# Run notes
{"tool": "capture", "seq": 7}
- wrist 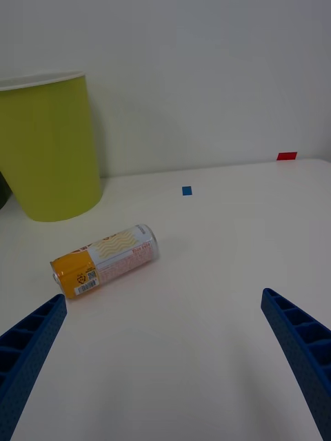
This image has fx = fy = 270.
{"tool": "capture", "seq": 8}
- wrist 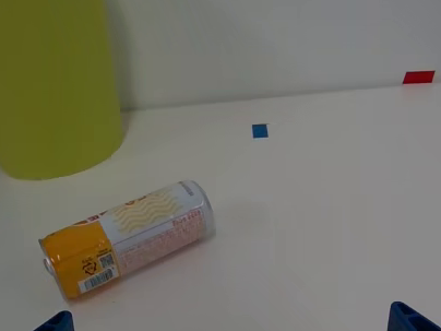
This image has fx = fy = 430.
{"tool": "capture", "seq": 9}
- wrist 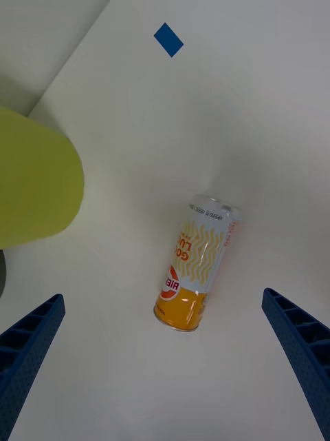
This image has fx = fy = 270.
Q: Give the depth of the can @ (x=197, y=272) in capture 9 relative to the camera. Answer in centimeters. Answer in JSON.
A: {"estimate_cm": 25.7}
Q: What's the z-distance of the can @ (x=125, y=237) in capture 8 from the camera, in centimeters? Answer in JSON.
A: {"estimate_cm": 32.7}
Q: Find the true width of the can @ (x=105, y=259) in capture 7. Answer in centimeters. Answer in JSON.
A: {"estimate_cm": 5.2}
